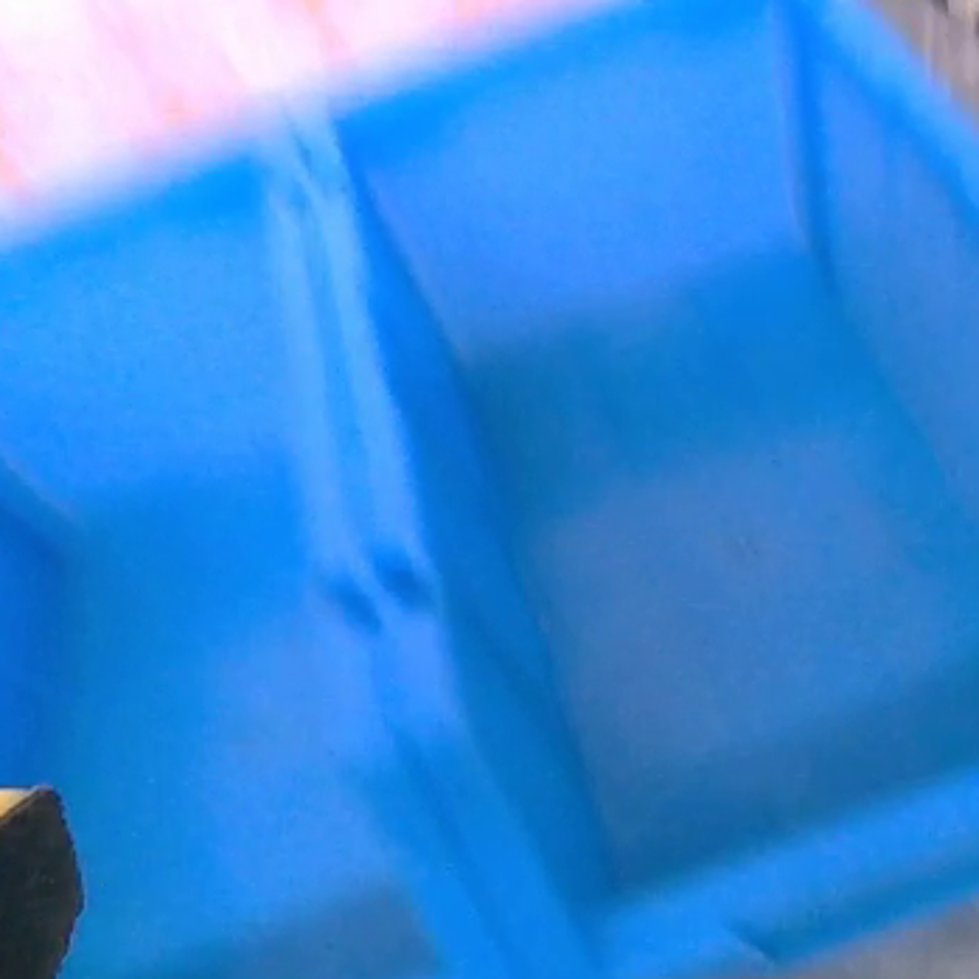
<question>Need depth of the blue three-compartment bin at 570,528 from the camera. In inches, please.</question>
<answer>approx. 13 in</answer>
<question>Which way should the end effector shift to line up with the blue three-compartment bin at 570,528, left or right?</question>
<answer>left</answer>
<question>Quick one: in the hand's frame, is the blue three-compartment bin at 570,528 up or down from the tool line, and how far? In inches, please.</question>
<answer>4 in down</answer>
